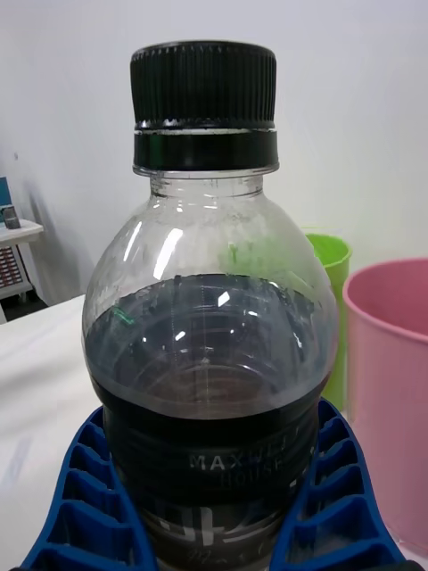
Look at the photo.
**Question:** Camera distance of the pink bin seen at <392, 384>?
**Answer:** The camera is 0.256 m from the pink bin seen at <392, 384>.

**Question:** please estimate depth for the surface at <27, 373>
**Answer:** It's 0.663 m away.

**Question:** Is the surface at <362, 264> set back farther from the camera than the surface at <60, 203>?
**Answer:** no

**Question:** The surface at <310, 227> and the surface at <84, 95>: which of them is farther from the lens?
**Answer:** The surface at <84, 95> lies farther out.

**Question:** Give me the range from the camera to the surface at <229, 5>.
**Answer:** Its depth is about 0.562 m.

